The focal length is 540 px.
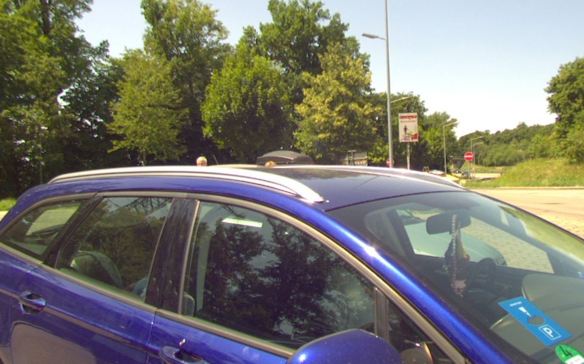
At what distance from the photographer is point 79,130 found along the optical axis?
40.6m

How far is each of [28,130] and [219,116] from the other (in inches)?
436

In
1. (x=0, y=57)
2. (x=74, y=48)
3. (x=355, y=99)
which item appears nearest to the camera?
(x=355, y=99)

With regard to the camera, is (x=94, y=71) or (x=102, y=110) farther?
(x=94, y=71)

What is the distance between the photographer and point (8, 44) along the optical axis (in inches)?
1143

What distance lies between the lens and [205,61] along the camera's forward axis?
167 ft

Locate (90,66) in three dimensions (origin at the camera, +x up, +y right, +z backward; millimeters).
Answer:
(8763, -15558, -41795)

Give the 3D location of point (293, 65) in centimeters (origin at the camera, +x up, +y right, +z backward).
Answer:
(1538, 21, -7195)

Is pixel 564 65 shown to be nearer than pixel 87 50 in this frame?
No

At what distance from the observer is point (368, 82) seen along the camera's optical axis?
78.3ft

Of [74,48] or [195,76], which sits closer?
[74,48]

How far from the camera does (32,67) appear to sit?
1106 inches

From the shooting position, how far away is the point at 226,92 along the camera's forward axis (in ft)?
115

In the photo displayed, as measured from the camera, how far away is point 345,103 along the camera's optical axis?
23.9m

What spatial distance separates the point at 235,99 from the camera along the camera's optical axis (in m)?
34.2

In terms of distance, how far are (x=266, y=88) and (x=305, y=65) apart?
36859 mm

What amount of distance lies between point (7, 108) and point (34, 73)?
2.86 meters

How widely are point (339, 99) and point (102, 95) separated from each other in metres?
22.6

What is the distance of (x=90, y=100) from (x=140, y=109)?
475 inches

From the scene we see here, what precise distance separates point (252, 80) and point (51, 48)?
13181 mm

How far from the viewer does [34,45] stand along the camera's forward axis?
104 feet

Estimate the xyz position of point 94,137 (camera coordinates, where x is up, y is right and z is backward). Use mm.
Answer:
(3214, -14527, -39931)

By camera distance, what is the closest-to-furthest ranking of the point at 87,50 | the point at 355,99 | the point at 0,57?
the point at 355,99
the point at 0,57
the point at 87,50
